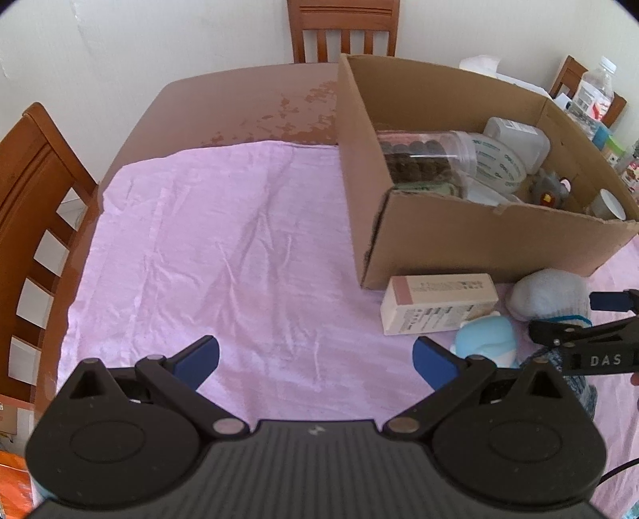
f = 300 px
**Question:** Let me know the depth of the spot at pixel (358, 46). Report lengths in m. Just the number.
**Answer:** 0.840

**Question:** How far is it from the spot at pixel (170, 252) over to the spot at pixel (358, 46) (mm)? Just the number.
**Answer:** 1020

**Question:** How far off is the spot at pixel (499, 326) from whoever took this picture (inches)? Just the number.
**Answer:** 6.6

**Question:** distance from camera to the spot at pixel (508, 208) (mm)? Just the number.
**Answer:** 137

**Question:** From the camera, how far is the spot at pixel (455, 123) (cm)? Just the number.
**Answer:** 31.3

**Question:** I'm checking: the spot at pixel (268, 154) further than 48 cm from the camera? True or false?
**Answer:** False

